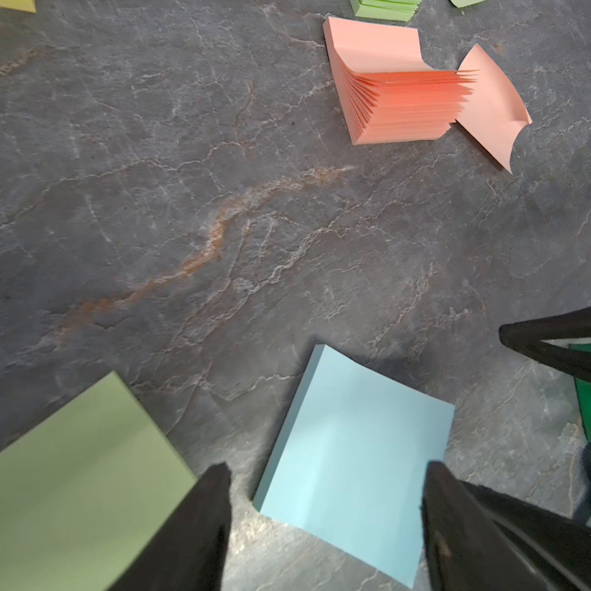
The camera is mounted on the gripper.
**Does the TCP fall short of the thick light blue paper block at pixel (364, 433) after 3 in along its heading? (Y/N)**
N

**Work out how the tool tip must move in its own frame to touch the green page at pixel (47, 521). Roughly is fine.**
The TCP reaches the green page at pixel (47, 521) after a tool-frame translation of 9 cm left, 4 cm down and 1 cm forward.

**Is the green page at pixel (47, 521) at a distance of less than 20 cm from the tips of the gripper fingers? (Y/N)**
Y

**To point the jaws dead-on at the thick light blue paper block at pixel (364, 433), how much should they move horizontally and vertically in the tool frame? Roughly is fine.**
It's 2 cm right and 5 cm down in the gripper's frame.

